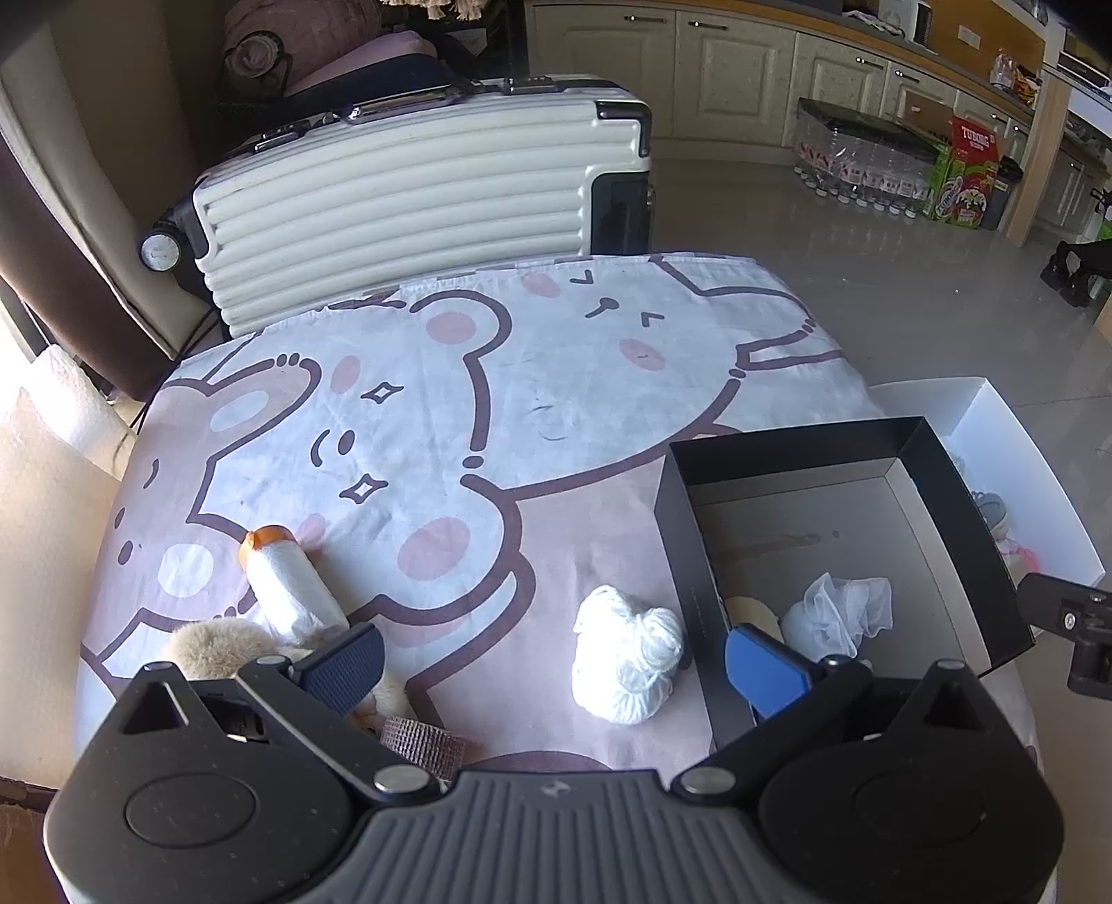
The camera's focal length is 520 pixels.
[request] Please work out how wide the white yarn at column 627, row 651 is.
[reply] around 5.1 cm
